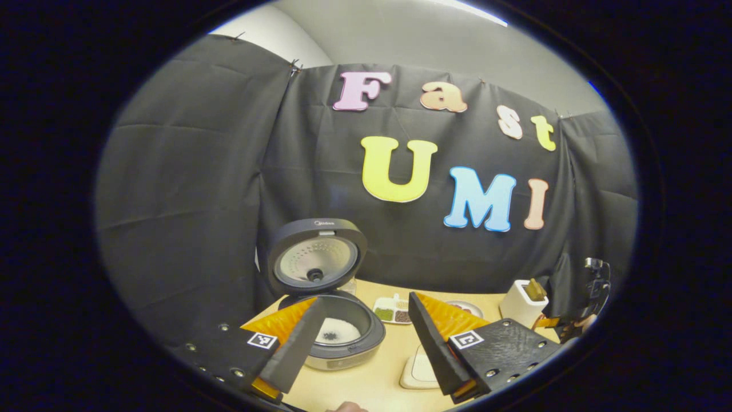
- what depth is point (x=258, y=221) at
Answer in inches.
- 34.5 in.
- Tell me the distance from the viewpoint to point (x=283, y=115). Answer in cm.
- 83.6 cm.
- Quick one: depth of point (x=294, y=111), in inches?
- 33.0 in.
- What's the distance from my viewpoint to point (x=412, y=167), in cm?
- 79.2 cm.
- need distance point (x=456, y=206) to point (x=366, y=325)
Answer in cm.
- 67.6 cm.
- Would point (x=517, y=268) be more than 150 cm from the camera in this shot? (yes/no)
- No.
